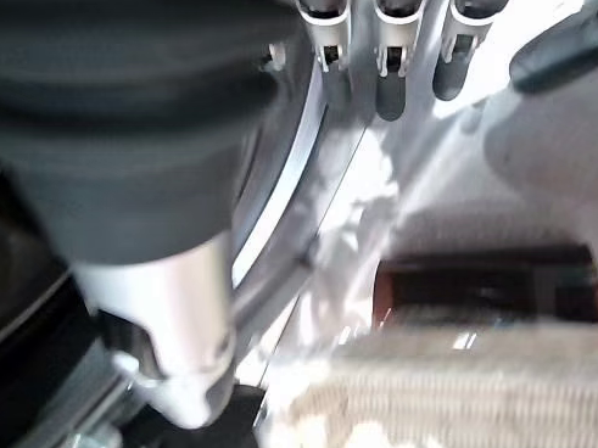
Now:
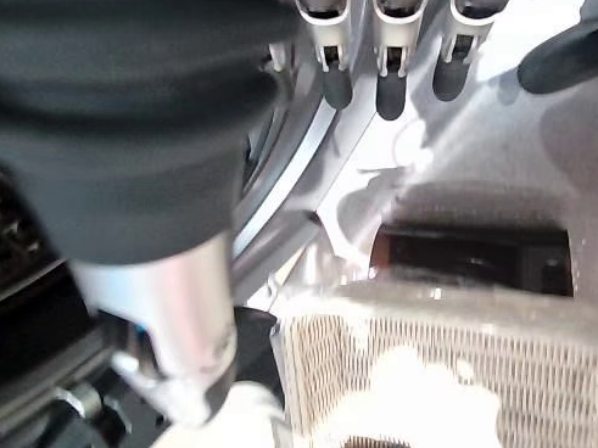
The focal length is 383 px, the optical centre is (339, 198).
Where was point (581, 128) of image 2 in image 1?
[585, 130]
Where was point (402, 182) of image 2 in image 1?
[398, 210]
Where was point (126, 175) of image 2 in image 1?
on the gripper
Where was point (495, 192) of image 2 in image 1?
[501, 211]
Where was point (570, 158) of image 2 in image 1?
[578, 164]
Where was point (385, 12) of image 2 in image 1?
on the gripper
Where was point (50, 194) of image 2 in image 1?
on the gripper
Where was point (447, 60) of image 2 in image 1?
on the gripper
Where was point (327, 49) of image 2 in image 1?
on the gripper
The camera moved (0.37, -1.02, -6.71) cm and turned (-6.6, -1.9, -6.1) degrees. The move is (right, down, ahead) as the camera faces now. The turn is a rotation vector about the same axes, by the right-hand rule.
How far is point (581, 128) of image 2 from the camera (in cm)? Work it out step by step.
In image 1: (585, 130)
Lens distortion: small
Without the rotation = (585, 130) rotated by (6.6, 1.9, 6.1) degrees = (618, 110)
Shift in x = 618 - 581 = 37 px
Pixels from centre = 618 - 339 = 279 px
Depth = (focal length * move right - pixels from centre * move ahead) / shift = (383 * 0.37 - 279 * (-6.71)) / 37 = (141.71 - (-1872.09)) / 37 = 2013.8 / 37 = 54.4 cm
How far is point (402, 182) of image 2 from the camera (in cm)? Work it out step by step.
In image 1: (398, 210)
Lens distortion: small
Without the rotation = (398, 210) rotated by (6.6, 1.9, 6.1) degrees = (412, 173)
Shift in x = 412 - 402 = 10 px
Pixels from centre = 412 - 339 = 73 px
Depth = (focal length * move right - pixels from centre * move ahead) / shift = (383 * 0.37 - 73 * (-6.71)) / 10 = (141.71 - (-489.83)) / 10 = 631.54 / 10 = 63.2 cm
